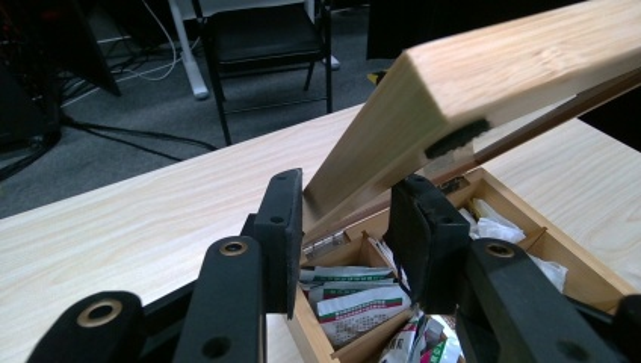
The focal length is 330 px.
* **the lid at <516, 68> depth value:** 2.0 in
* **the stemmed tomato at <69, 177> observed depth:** stemmed tomato not found
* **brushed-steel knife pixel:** no brushed-steel knife visible
* **the spot at pixel <222, 282> depth estimate:** 2.4 in
* **the spot at pixel <171, 230> distance from the spot at pixel <433, 327>:** 11.0 in
